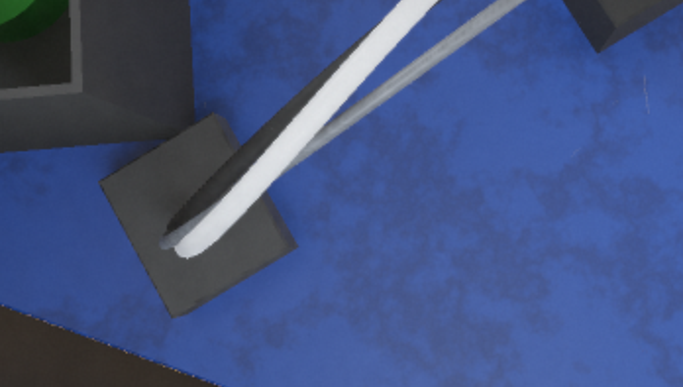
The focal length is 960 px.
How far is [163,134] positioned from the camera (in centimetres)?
71.0

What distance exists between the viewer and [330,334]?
0.71m

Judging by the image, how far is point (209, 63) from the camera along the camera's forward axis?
735mm

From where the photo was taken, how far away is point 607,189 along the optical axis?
0.69 m

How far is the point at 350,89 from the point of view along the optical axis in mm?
478

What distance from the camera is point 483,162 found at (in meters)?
0.70

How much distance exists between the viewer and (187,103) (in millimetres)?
716
